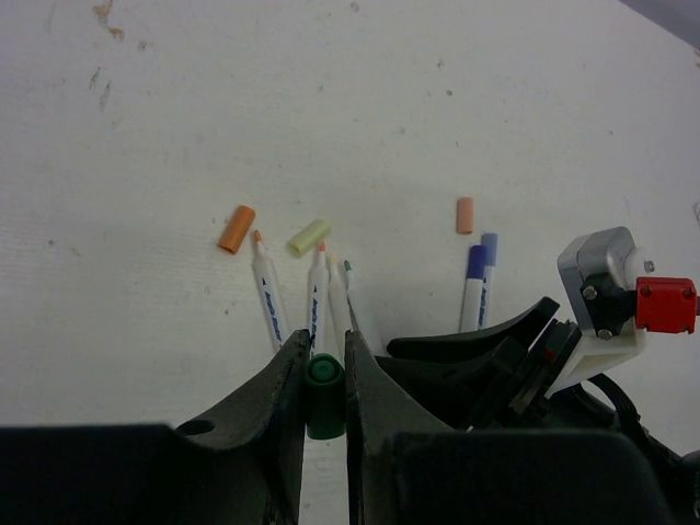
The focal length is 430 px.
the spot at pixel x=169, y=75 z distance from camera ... 10.7 inches
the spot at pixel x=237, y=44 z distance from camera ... 11.6 inches
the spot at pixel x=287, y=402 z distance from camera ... 3.4 inches
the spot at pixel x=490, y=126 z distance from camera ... 15.8 inches
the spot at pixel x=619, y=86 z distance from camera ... 20.4 inches
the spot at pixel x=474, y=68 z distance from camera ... 15.8 inches
